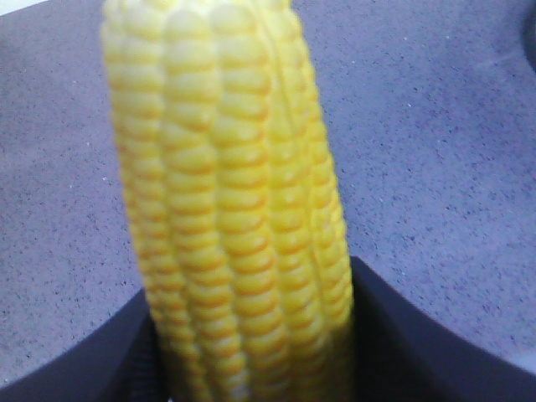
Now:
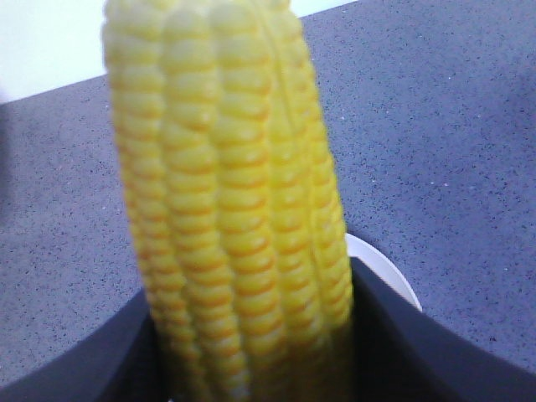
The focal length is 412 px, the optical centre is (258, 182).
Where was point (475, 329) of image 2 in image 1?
[372, 168]
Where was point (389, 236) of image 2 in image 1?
hidden
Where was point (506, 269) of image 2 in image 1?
[400, 121]
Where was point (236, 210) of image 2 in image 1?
moved
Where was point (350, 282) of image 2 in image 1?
on the gripper
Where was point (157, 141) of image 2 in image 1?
moved
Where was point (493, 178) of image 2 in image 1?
[394, 54]
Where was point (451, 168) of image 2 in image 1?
[360, 49]
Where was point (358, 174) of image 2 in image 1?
hidden
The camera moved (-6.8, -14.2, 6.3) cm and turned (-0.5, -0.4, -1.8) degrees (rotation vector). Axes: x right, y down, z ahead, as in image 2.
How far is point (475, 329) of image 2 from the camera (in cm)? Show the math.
Match in image 1: (372, 168)
Lens distortion: small
Without the rotation = (372, 168) rotated by (0.5, 0.4, 1.8) degrees = (376, 168)
Parallax in y = 168 - 329 = -161 px
Pixels from centre = 168 - 182 = -14 px
Depth = (focal length * move down - pixels from centre * move ahead) / parallax = (412 * (-14.2) - (-14) * 6.3) / (-161) = (-5850.4 - (-88.2)) / (-161) = -5762.2 / (-161) = 35.8 cm
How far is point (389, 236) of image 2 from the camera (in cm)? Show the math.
Match in image 1: hidden, so can't triangulate
Depth by eye: about 40.2 cm
